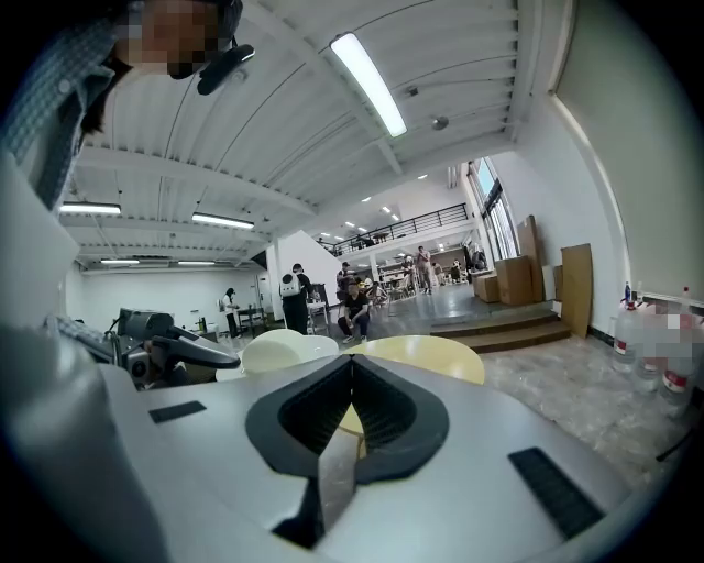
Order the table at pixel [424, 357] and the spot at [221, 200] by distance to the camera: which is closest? The table at pixel [424, 357]
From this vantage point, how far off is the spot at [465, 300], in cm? ~295.6 cm
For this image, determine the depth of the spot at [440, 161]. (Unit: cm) ~202.5 cm
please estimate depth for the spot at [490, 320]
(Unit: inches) ~71.9 in
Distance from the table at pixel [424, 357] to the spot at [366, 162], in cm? ~264.3 cm
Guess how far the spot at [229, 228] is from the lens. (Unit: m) ~3.345 m
